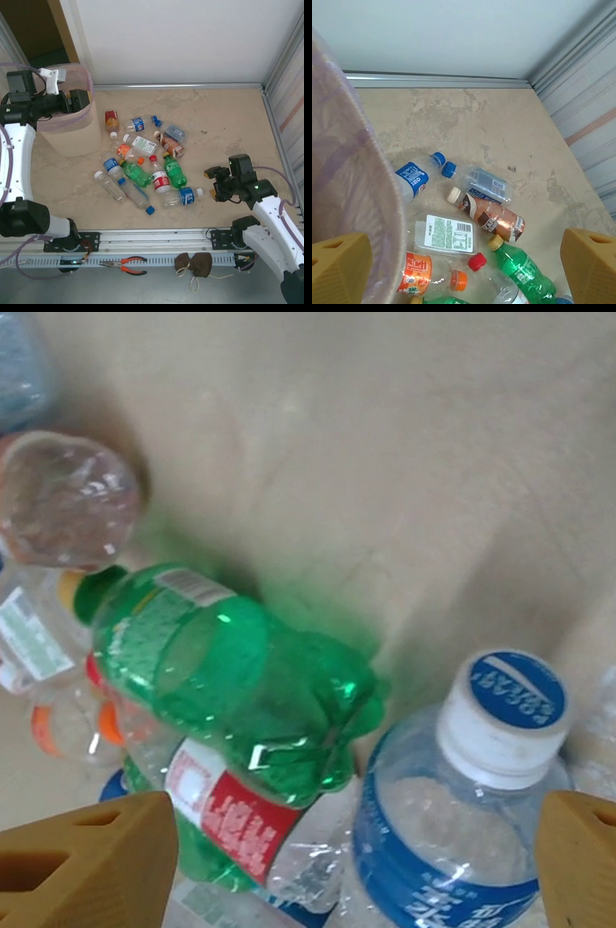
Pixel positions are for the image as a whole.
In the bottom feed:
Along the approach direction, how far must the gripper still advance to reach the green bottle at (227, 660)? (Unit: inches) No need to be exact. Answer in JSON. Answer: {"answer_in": 4}
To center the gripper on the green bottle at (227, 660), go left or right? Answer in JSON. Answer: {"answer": "left"}
